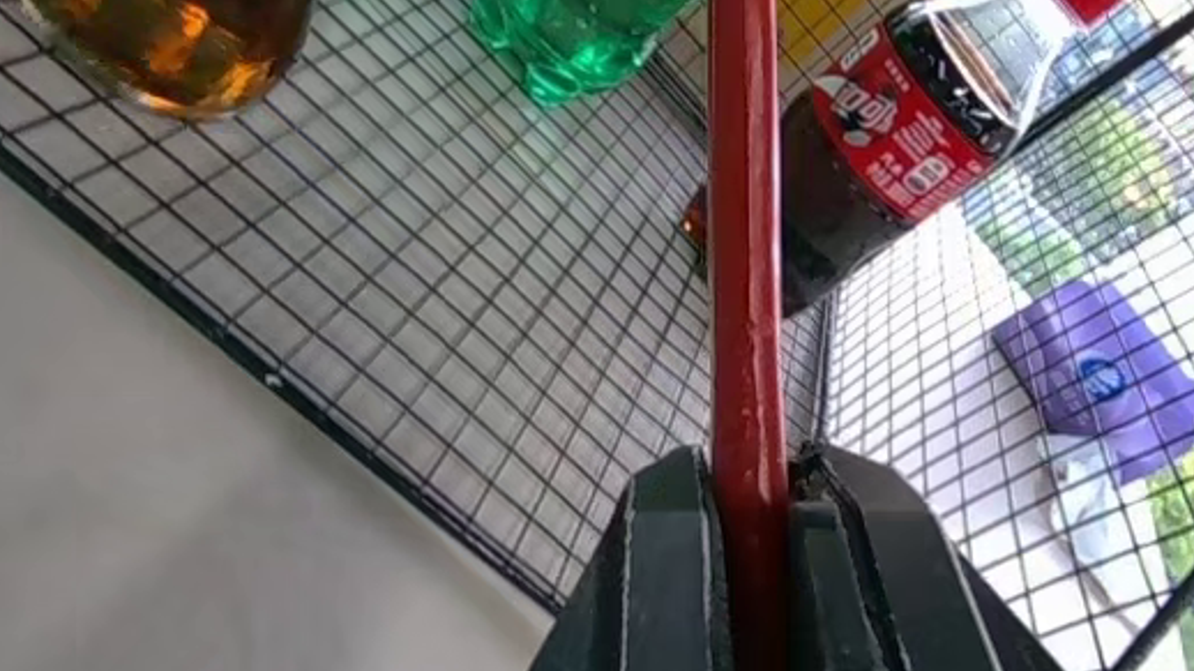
Input: how long is the thing, the red label near <888, 127>
Roughly is fine.
Output: It's about 6 cm long.
Input: Distance of the red label near <888, 127> from the lens? Roughly is fine.
Output: About 28 cm.
Input: I'm about to grab the red label near <888, 127>. How wide is it? Roughly is fine.
Output: Around 3 cm, I'd say.
